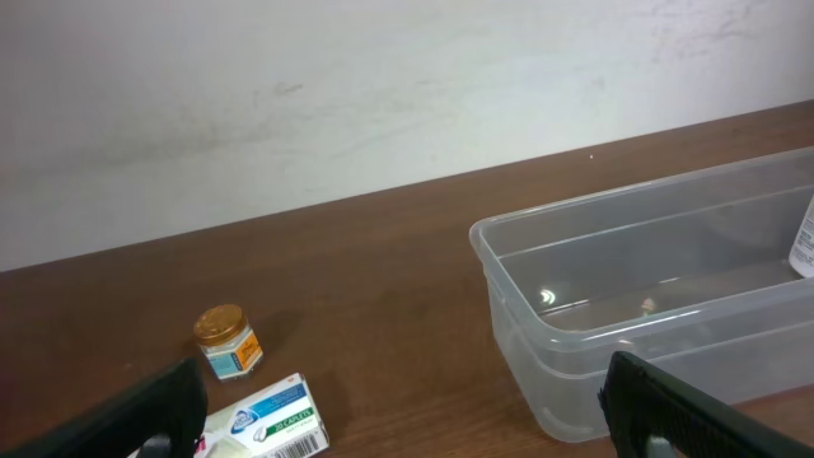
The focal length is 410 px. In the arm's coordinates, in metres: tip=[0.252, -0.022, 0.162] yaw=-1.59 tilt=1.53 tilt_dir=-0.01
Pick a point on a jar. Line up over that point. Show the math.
Jar: at (224, 335)
Where the gripper would land: below the picture
Gap right in the picture ≈ -0.159 m
Gap up in the picture ≈ 0.169 m
Picture right, in the arm's axes = (cos(yaw), sin(yaw)) = (cos(-1.59), sin(-1.59)) = (-0.019, -1.000)
Picture up, in the arm's axes = (-sin(yaw), cos(yaw)) = (1.000, -0.019)
Move = gap right × picture right + gap up × picture up = -0.159 × (-0.019, -1.000) + 0.169 × (1.000, -0.019) = (0.172, 0.156) m
Goal = tip + move = (0.252, -0.022) + (0.172, 0.156) = (0.424, 0.134) m
Distance to move = √(0.172² + 0.156²) = 0.232 m
Already lined up (within 0.02 m)? 0.232 ≥ 0.02, so no
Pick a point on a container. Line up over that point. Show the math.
Container: at (642, 269)
Where the gripper would land: below the picture
Gap right in the picture ≈ 0.178 m
Gap up in the picture ≈ 0.220 m
Picture right, in the arm's axes = (cos(yaw), sin(yaw)) = (cos(-1.59), sin(-1.59)) = (-0.019, -1.000)
Picture up, in the arm's axes = (-sin(yaw), cos(yaw)) = (1.000, -0.019)
Move = gap right × picture right + gap up × picture up = 0.178 × (-0.019, -1.000) + 0.220 × (1.000, -0.019) = (0.217, -0.182) m
Goal = tip + move = (0.252, -0.022) + (0.217, -0.182) = (0.469, -0.204) m
Distance to move = √(0.217² + (-0.182)²) = 0.283 m
Already lined up (within 0.02 m)? 0.283 ≥ 0.02, so no
